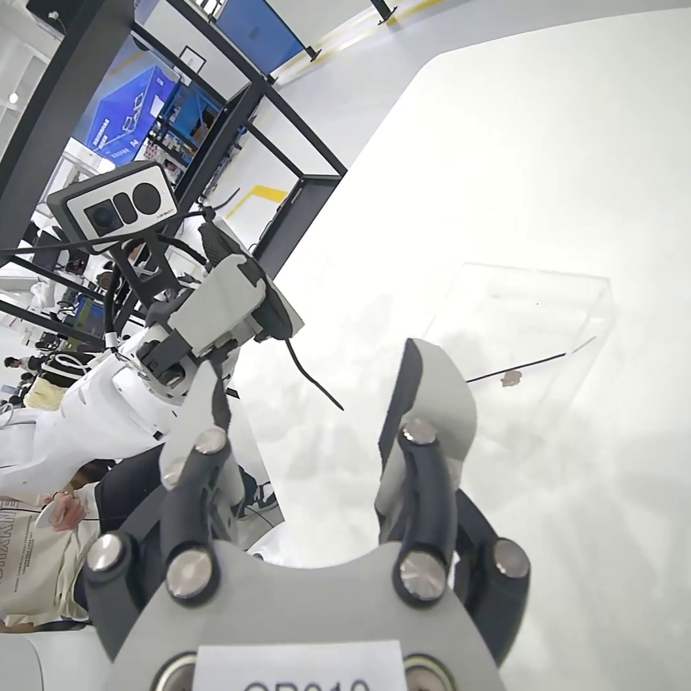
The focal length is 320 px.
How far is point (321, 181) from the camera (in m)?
0.980
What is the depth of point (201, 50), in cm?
333.5
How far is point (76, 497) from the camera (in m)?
0.738
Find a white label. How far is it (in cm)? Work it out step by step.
Location: (337, 665)
Edges: (197, 665), (402, 665)
Apparent size = 402 - 197 = 205 px
Actual size ≈ 3.2 cm
Depth = focal length × actual size / apparent size = 320 × 3.2 / 205 = 5.0 cm
